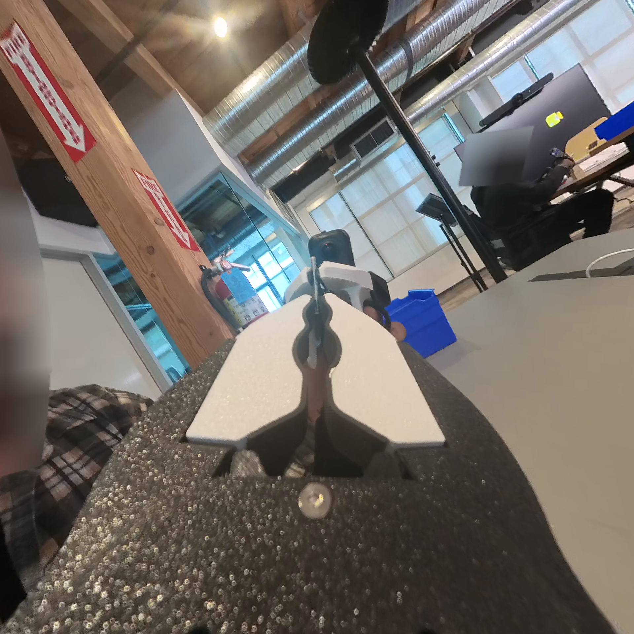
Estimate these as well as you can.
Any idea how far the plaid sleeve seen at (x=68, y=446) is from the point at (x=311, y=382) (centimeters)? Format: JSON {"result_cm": 31.9}
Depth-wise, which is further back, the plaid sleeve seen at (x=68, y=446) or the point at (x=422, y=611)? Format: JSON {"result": "plaid sleeve seen at (x=68, y=446)"}
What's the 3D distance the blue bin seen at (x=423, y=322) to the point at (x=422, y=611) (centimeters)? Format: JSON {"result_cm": 46.9}
